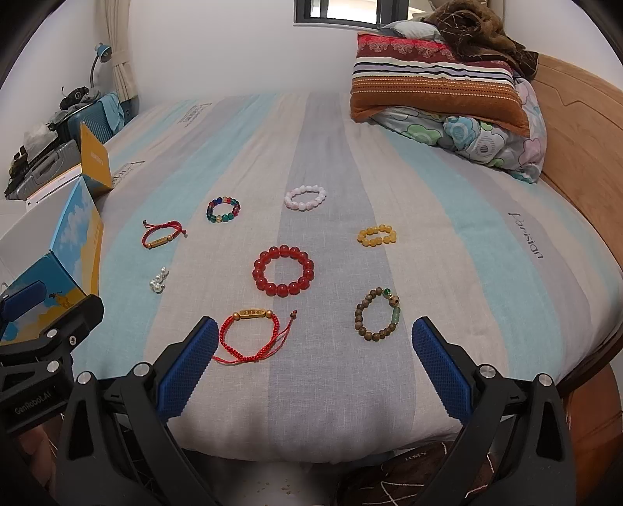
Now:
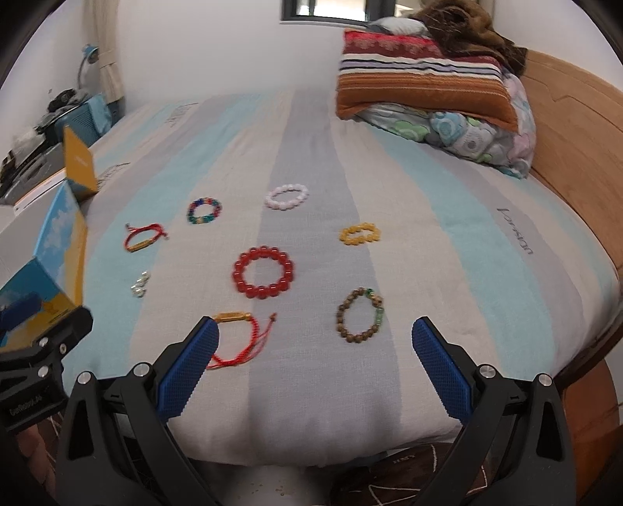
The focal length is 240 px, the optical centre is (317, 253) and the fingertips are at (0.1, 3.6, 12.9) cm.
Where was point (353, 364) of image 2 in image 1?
[370, 362]
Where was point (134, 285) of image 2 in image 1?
[152, 281]
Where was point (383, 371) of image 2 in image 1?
[399, 368]
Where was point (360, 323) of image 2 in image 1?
[378, 322]
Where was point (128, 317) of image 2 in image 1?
[147, 313]
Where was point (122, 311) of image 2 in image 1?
[140, 308]
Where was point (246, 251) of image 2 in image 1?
[266, 250]
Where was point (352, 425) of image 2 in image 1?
[367, 422]
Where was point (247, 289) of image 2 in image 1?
[267, 287]
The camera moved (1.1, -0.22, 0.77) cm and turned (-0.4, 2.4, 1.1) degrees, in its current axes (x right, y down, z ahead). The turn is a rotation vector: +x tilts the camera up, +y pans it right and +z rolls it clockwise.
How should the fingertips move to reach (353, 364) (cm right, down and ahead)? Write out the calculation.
In image 1: (370, 362)
Lens distortion: small
Without the rotation = (370, 362) rotated by (0.4, -2.4, -1.1) degrees = (361, 358)
Shift in x = 361 - 353 = 8 px, too small to triangulate
Estimated depth ≈ 21.7 cm
Right of the camera ≈ 3.5 cm
Down from the camera ≈ 11.0 cm
Offset = (right, down, depth) - fingertips = (3.5, 11.0, 21.7) - (0.1, 3.6, 12.9) = (3.4, 7.4, 8.8) cm
If I closed now, would that point be between the fingertips? no
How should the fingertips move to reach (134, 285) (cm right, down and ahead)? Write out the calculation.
In image 1: (152, 281)
Lens distortion: too large to triangulate
Estimated depth ≈ 24.4 cm
Right of the camera ≈ -23.9 cm
Down from the camera ≈ 4.1 cm
Offset = (right, down, depth) - fingertips = (-23.9, 4.1, 24.4) - (0.1, 3.6, 12.9) = (-24.0, 0.5, 11.5) cm
If I closed now, would that point be between the fingertips? no
